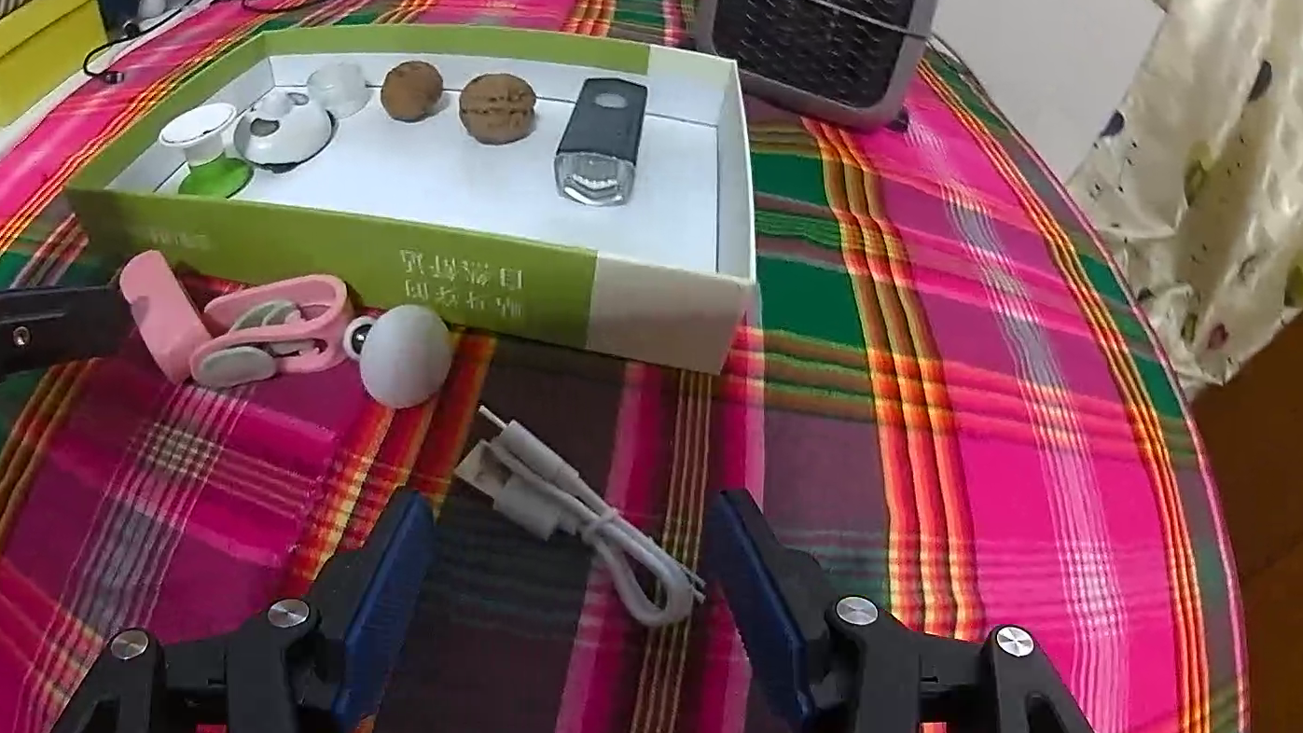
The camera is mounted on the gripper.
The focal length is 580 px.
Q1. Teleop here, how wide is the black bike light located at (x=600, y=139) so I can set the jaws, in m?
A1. 0.026

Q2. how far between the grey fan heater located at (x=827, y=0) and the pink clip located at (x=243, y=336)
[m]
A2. 0.273

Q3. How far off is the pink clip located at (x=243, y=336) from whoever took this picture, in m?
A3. 0.134

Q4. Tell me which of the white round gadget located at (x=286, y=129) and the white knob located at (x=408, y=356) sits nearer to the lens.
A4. white knob

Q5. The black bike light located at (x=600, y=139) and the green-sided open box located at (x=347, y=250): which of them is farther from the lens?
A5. black bike light

